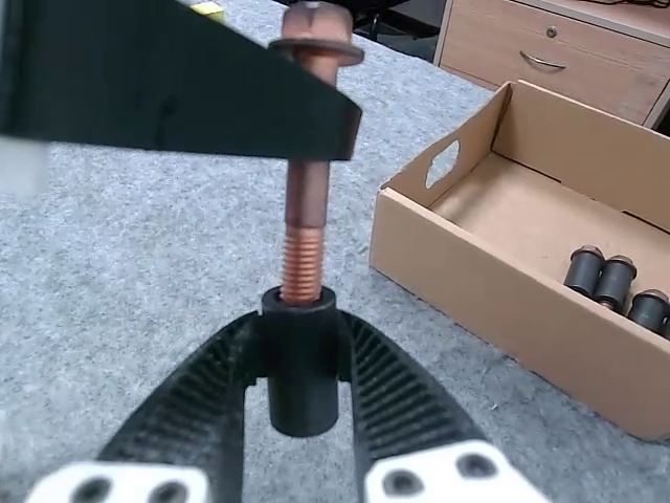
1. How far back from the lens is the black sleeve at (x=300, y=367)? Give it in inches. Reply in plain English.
The range from the camera to the black sleeve at (x=300, y=367) is 4.8 inches.
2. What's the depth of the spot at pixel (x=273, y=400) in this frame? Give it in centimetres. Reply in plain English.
The camera sees the spot at pixel (x=273, y=400) at a depth of 12.9 centimetres.
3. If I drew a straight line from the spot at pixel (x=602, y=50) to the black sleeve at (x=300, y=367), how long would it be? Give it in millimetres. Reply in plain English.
distance from the spot at pixel (x=602, y=50) to the black sleeve at (x=300, y=367) is roughly 1059 millimetres
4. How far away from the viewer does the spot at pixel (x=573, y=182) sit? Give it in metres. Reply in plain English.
The z-distance from the camera to the spot at pixel (x=573, y=182) is 0.368 metres.
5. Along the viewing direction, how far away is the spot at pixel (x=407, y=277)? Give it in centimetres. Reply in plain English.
From the lens, the spot at pixel (x=407, y=277) is about 29.1 centimetres away.
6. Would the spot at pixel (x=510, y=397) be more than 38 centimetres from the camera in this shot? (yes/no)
no
